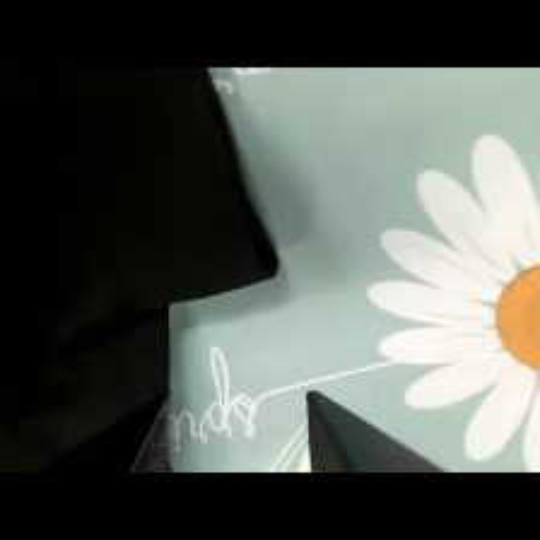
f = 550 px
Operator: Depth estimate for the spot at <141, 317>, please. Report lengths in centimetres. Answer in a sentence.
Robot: The distance from the camera to the spot at <141, 317> is 26.7 centimetres.
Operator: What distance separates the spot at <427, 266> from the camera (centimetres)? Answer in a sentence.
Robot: The spot at <427, 266> sits 19.0 centimetres from the camera.
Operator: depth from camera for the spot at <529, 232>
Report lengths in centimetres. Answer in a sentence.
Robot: The distance from the camera to the spot at <529, 232> is 16.7 centimetres.
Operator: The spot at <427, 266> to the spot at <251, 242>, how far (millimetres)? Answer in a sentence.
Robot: The direct distance between the spot at <427, 266> and the spot at <251, 242> works out to 70 millimetres.
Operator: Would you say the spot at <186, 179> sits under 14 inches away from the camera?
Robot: yes
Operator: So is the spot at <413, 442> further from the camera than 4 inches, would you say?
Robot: yes
